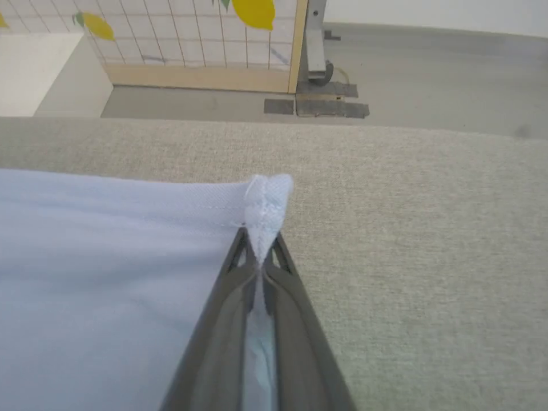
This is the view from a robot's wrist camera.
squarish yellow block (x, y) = squarish yellow block not visible
lemon-print screen pixel = (203, 34)
